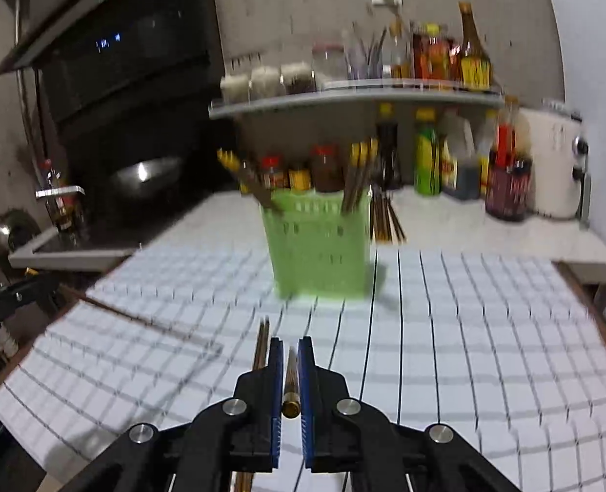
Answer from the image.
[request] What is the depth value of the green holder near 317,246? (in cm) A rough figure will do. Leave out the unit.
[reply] 39
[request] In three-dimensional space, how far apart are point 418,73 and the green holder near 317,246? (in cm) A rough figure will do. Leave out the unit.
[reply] 62
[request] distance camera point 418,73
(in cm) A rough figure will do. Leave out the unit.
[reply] 67
